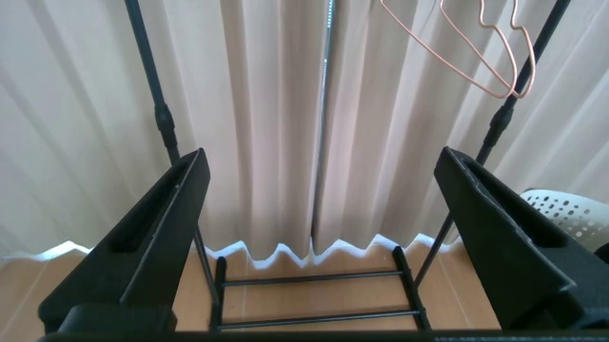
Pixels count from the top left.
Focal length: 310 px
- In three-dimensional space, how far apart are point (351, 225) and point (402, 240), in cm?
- 25.2 centimeters.
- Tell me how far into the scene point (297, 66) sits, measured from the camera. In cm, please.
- 79.2 centimeters.
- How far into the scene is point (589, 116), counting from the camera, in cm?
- 94.8 centimeters.
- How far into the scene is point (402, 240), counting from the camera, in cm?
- 133.1 centimeters.
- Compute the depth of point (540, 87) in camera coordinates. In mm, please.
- 856 millimeters.
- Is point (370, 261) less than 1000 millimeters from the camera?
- No.
